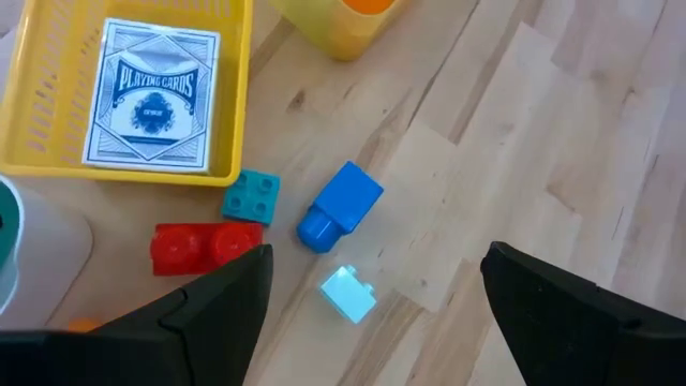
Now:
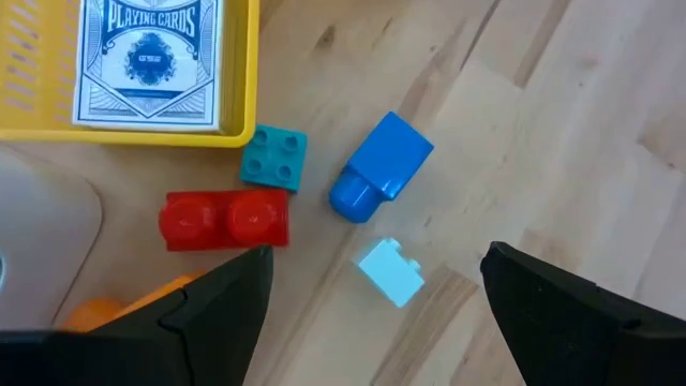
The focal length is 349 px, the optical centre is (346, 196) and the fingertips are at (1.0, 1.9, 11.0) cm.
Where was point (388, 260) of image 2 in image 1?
[346, 283]
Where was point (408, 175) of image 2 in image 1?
[363, 212]
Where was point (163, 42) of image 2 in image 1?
[165, 100]
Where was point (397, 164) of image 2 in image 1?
[354, 203]
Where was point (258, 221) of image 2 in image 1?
[238, 248]
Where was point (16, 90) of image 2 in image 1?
[33, 134]
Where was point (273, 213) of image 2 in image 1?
[250, 242]
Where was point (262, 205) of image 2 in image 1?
[241, 235]
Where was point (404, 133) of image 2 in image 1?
[360, 178]
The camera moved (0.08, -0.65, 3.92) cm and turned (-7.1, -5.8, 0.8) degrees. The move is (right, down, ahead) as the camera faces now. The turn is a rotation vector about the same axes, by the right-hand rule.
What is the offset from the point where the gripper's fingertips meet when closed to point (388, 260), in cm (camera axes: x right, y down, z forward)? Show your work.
Match in image 1: (346, 283)
Lens distortion: small
Corrected for the turn = (346, 283) rotated by (7.1, 5.8, -0.8) degrees = (382, 238)
Disparity in y = 238 - 260 = -22 px
Pixels from centre = 238 - 196 = 42 px
Depth = (focal length * move down - pixels from centre * move ahead) / disparity = (349 * (-0.65) - 42 * 3.92) / (-22) = (-226.85 - 164.64) / (-22) = -391.49 / (-22) = 17.8 cm
Right of the camera = (x - centre x) * depth / focal length = (388 - 346) * 17.8 / 349 = 2.1 cm
Down from the camera = (y - centre y) * depth / focal length = (260 - 196) * 17.8 / 349 = 3.3 cm
Offset = (right, down, depth) - fingertips = (2.1, 3.3, 17.8) - (1.0, 1.9, 11.0) = (1.1, 1.4, 6.8) cm
Would the fingertips close on that exact spot? no
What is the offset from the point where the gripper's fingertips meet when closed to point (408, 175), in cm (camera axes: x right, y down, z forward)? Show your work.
Match in image 1: (363, 212)
Lens distortion: small
Corrected for the turn = (363, 212) rotated by (7.1, 5.8, -0.8) degrees = (399, 168)
Disparity in x = 399 - 408 = -9 px, too small to triangulate
Depth: about 18.4 cm
Right of the camera = (x - centre x) * depth / focal length = (408 - 346) * 18.4 / 349 = 3.3 cm
Down from the camera = (y - centre y) * depth / focal length = (175 - 196) * 18.4 / 349 = -1.1 cm
Offset = (right, down, depth) - fingertips = (3.3, -1.1, 18.4) - (1.0, 1.9, 11.0) = (2.3, -3.0, 7.4) cm
Would the fingertips close on that exact spot? no
